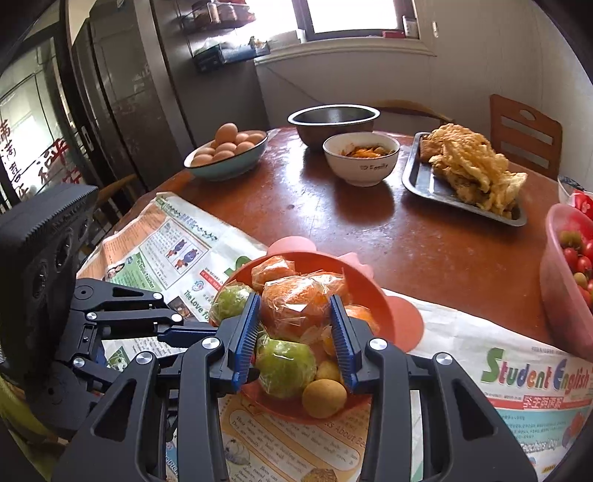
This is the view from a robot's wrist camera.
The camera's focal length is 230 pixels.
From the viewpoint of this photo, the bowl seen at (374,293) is 17.0 centimeters away.
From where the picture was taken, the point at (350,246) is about 24.4 centimeters away.
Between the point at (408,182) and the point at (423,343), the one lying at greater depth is the point at (408,182).
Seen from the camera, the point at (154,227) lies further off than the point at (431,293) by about 16.7 centimeters.
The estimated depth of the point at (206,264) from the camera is 25.7 centimeters.
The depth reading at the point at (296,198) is 32.8 centimeters.
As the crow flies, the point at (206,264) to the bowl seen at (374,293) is 19.0 centimeters.
